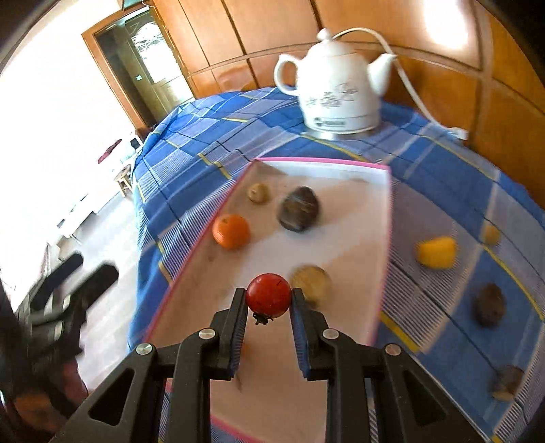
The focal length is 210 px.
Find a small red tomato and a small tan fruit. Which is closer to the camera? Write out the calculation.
Small red tomato: pixel (268, 299), depth ~ 10.6 cm
Small tan fruit: pixel (257, 192), depth ~ 25.4 cm
Compare the depths: 10.6 < 25.4
Answer: small red tomato
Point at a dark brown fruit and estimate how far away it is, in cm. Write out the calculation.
Location: (299, 209)
Endpoints: (280, 224), (317, 197)
Span in the image = sqrt((317 - 280)**2 + (224 - 197)**2) = 46 px
True span ~ 4.7 cm
Distance = focal length * true span / span in the image = 210 * 4.7 / 46 = 21.5 cm
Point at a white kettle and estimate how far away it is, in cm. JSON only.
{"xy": [336, 89], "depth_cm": 24.4}
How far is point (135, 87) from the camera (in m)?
2.533
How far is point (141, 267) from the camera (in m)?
0.278
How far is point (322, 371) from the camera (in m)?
0.063
